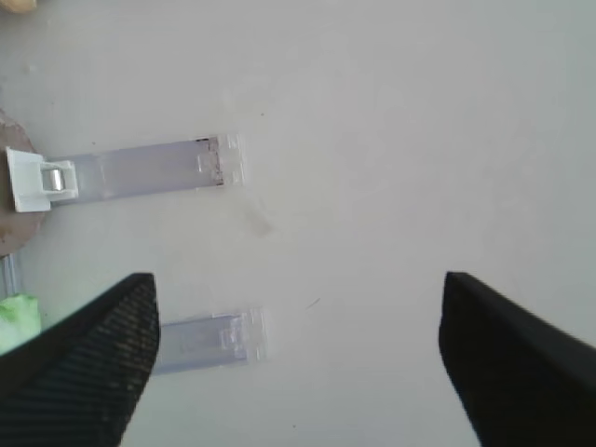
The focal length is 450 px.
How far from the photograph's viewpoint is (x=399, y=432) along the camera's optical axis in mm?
323

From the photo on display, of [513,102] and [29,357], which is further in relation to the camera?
[513,102]

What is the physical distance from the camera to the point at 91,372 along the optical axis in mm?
87

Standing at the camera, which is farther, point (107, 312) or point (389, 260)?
point (389, 260)

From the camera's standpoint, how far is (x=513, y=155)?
322 millimetres

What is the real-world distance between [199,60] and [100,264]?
0.159 m

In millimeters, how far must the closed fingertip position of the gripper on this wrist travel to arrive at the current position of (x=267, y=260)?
201

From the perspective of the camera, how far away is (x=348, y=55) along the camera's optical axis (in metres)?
0.321

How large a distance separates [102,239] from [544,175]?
1.028 feet

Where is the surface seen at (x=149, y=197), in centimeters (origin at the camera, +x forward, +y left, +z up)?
(32.1, 10.6, 0.8)

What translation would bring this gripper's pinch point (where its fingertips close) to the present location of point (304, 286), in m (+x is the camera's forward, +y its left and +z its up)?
(0.200, -0.004, -0.030)

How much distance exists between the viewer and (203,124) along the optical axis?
1.052 ft

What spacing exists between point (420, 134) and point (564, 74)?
0.109 metres

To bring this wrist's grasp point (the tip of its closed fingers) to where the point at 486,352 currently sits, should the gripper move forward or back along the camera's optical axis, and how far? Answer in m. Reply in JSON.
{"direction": "back", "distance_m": 0.025}

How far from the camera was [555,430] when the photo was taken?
73 mm

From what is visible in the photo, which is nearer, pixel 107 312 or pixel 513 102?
pixel 107 312

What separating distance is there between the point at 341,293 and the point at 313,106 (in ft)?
0.440

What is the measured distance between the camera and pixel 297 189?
0.321 meters

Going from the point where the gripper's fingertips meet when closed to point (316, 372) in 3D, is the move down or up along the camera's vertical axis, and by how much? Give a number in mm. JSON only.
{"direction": "down", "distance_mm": 91}

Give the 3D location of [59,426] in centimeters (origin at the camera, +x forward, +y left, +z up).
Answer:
(7.5, 4.0, -3.6)

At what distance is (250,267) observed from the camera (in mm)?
322

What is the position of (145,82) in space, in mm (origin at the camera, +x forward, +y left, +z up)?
(320, 109, 89)

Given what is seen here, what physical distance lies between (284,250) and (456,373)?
215mm

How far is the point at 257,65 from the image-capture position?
32.1 centimetres

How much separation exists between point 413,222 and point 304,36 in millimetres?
152
